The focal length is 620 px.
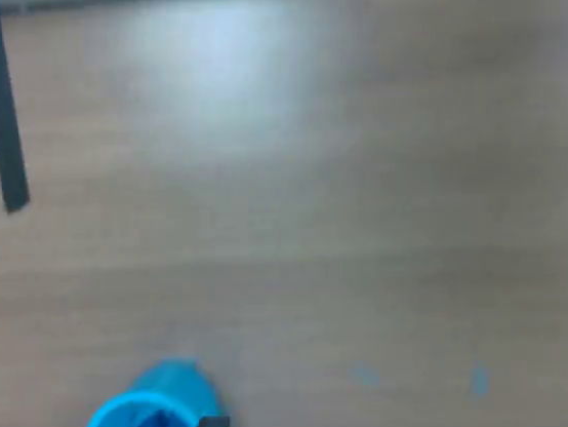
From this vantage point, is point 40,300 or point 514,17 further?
point 40,300

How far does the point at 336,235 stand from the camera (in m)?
0.51

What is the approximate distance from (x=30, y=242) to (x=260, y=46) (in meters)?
0.26

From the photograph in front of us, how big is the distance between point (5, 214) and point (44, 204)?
0.117ft

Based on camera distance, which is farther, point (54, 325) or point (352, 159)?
point (54, 325)

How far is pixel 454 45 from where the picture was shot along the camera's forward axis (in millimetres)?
472

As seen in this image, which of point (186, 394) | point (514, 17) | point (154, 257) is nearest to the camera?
point (514, 17)

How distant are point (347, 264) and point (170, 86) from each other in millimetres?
201

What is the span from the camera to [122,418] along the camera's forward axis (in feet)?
1.75

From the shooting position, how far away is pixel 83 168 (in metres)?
0.52

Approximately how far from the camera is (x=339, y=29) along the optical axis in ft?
1.57

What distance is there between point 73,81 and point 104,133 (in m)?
0.05

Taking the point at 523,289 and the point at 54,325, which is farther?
the point at 54,325

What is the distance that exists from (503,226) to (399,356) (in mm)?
136

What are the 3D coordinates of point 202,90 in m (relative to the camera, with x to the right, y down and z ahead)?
(-0.065, -0.097, 0.497)

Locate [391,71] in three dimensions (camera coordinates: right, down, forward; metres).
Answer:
(0.082, -0.108, 0.480)

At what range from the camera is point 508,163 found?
0.48m

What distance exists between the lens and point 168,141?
0.51 meters

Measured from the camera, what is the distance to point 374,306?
0.52 m

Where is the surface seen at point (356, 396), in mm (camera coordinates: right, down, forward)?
(61, 155, 532)

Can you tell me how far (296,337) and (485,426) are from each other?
17.2cm

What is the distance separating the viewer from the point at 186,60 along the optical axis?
0.49 meters

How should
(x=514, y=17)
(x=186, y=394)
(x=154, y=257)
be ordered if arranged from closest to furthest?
1. (x=514, y=17)
2. (x=186, y=394)
3. (x=154, y=257)
